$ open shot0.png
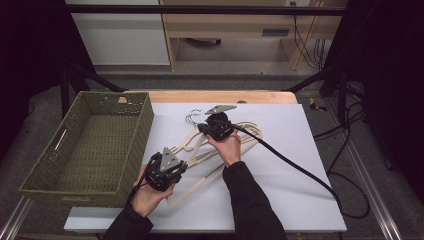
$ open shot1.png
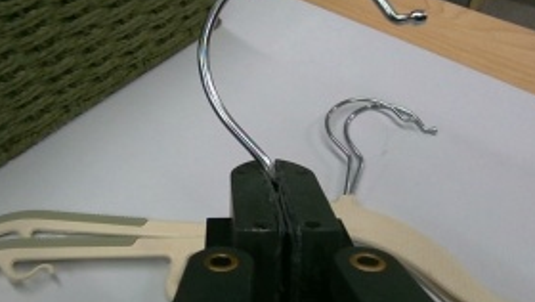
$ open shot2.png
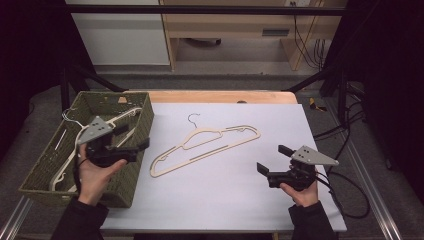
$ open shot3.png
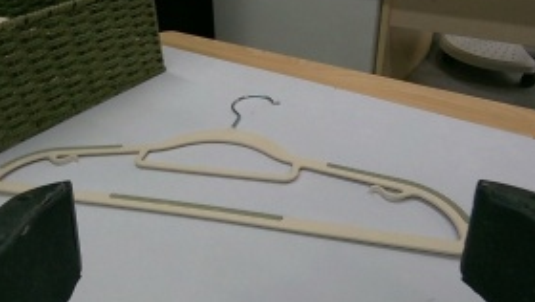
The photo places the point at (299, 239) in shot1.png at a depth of 0.083 m.
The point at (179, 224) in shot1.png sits 0.221 m from the camera.
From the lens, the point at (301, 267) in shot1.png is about 0.083 m away.
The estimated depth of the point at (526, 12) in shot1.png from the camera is 1.345 m.
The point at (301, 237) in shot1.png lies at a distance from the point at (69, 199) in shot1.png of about 0.198 m.
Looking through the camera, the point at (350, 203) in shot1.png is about 0.223 m away.
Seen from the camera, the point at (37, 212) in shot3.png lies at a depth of 0.072 m.
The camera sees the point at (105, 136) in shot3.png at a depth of 0.427 m.
